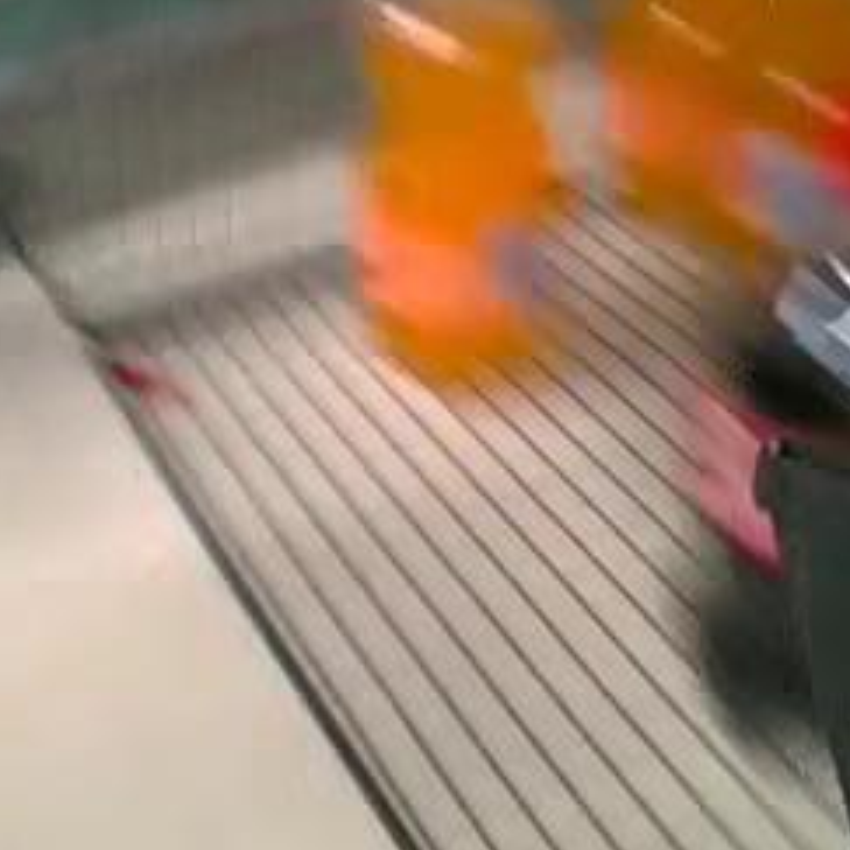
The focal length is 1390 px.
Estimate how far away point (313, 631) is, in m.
0.374
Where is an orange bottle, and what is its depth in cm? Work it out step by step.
Location: (456, 29)
Edges: (372, 127), (543, 132)
Apparent span = √((543 − 372)² + (132 − 127)²) = 171 px
True span ≈ 5.0 cm
Depth = focal length × true span / apparent span = 1390 × 5.0 / 171 = 40.6 cm
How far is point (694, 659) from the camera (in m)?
0.352
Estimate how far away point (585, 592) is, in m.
0.375
